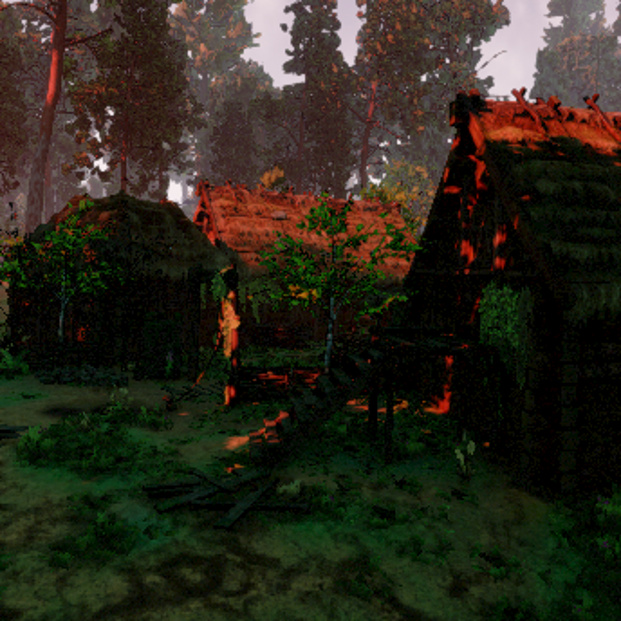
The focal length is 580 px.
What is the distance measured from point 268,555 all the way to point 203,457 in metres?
3.63

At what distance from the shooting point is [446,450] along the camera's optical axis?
12013 mm

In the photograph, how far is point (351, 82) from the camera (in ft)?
227

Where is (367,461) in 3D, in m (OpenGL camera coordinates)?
(1.11, -2.83, -11.23)

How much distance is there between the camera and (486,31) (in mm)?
69771

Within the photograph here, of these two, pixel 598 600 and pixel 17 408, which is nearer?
pixel 598 600

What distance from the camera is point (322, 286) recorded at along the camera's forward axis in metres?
13.7

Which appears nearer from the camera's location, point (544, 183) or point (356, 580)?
point (356, 580)

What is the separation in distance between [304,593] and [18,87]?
292 feet

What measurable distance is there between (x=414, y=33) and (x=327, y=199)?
45.5m

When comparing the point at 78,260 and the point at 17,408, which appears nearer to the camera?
the point at 17,408

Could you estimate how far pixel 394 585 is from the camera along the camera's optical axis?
773 cm

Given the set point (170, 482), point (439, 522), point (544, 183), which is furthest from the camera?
point (544, 183)

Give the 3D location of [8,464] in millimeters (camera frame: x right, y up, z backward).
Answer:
(-5319, -2678, -10752)

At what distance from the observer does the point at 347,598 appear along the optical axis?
738 cm

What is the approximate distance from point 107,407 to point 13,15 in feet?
262

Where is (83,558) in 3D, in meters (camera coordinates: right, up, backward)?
(-2.83, -3.09, -7.72)

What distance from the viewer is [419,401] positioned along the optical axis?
1652 centimetres

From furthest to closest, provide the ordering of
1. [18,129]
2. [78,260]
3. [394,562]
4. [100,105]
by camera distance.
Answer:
[18,129]
[100,105]
[78,260]
[394,562]

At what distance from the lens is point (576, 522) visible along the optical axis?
30.5ft

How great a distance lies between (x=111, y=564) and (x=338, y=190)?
210 ft

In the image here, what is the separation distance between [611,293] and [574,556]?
13.8 feet

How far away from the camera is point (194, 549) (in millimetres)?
7996
